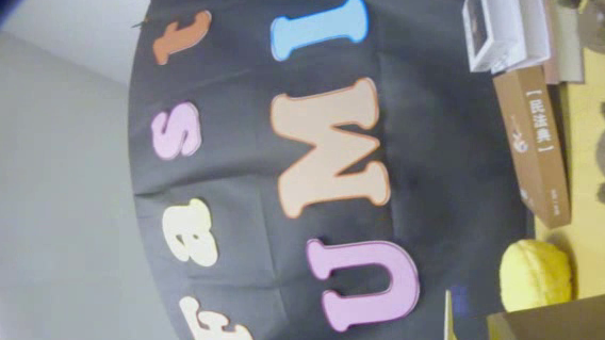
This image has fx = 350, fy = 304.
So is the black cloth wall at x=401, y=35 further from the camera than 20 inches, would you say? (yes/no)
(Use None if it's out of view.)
Yes
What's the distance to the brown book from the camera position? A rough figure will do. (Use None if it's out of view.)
16 inches, roughly.
